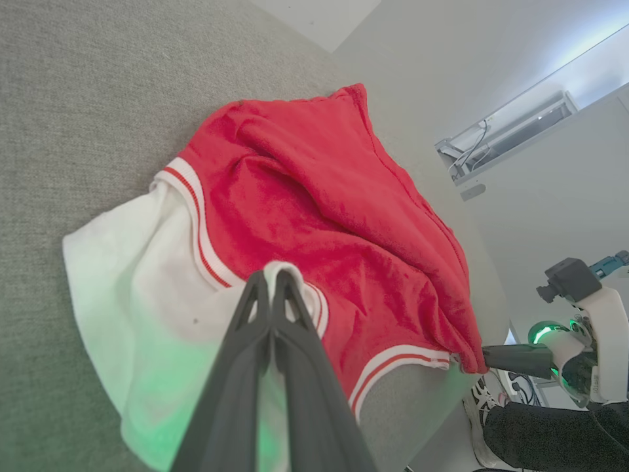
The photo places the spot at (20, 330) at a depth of 4.0 inches.
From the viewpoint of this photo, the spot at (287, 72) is 12.2 inches away.
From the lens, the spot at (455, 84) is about 43.0 inches away.
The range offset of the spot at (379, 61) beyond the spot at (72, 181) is 28.7 inches.
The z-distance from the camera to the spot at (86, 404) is 4.4 inches.
